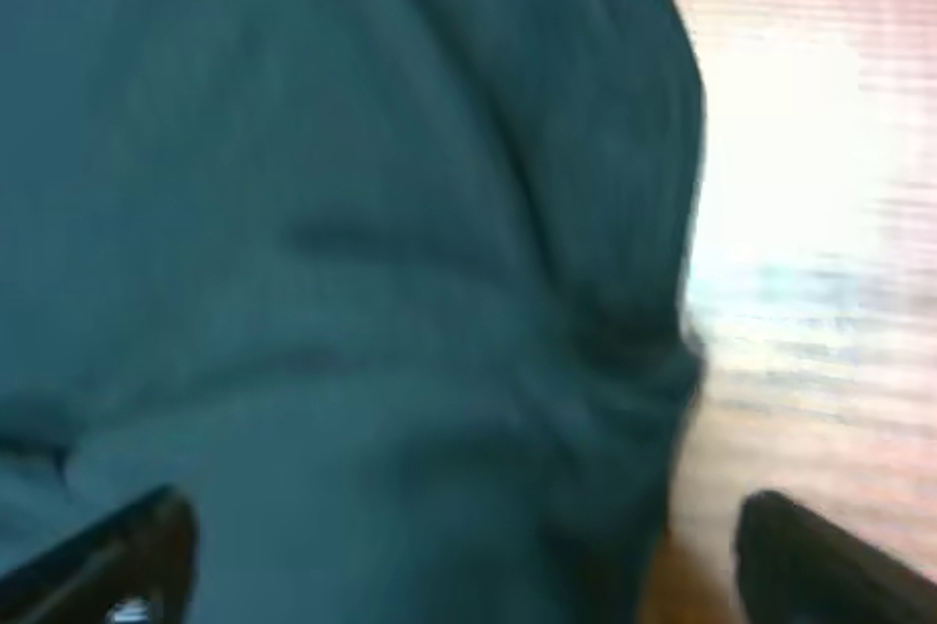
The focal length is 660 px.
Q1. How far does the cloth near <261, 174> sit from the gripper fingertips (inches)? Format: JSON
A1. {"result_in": 6.0}

